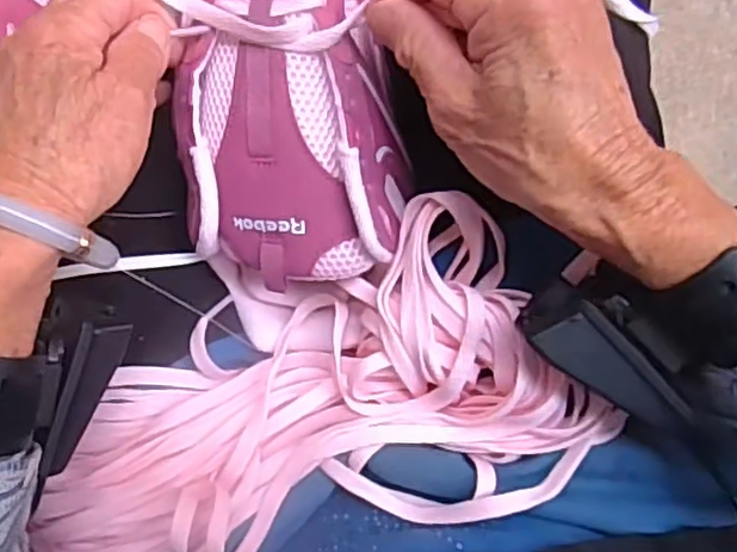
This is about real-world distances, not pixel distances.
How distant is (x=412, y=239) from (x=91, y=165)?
13.9cm

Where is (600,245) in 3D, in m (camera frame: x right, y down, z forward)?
(0.077, -0.012, 0.265)

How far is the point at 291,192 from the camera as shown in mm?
308

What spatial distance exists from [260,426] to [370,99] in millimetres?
156

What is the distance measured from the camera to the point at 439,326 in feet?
1.06

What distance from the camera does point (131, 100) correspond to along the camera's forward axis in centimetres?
25.5

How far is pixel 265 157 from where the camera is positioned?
0.997 ft

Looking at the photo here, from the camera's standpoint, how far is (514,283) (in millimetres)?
340

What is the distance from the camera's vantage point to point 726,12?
0.76 metres

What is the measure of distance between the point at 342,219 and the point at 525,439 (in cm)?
12.5

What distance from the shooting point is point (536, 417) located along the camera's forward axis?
330mm

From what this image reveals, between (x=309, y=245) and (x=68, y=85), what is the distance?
11.8 centimetres

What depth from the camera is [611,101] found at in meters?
0.26

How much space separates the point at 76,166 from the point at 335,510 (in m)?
0.20

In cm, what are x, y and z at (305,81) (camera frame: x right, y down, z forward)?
(-2.7, -8.1, 30.0)

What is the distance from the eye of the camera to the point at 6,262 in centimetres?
23.1

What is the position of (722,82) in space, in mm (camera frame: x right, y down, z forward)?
(341, -193, 770)
